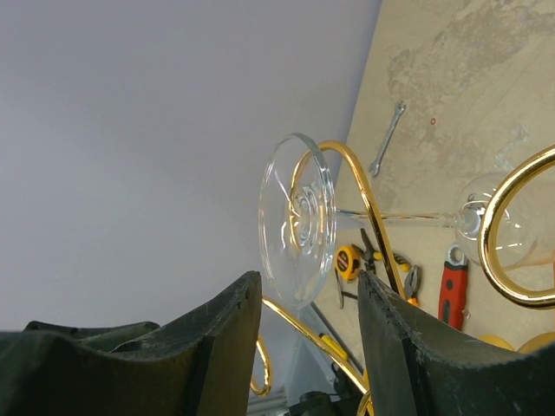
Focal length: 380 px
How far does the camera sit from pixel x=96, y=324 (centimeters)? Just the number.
72.9
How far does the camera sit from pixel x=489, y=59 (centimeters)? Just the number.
45.3
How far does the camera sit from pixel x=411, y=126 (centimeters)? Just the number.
57.8
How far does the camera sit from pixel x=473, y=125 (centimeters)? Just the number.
47.0
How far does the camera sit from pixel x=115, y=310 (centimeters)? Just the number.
73.1
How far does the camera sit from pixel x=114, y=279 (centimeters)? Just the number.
70.7
